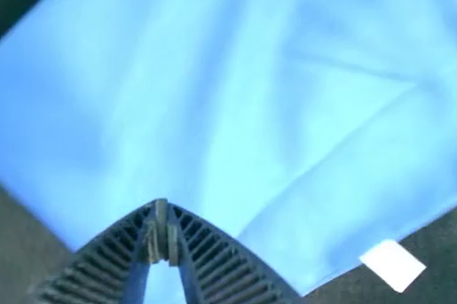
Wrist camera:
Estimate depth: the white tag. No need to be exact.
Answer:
Around 0.19 m.
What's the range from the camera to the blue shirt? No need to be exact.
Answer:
Around 0.18 m.
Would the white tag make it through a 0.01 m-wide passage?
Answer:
No.
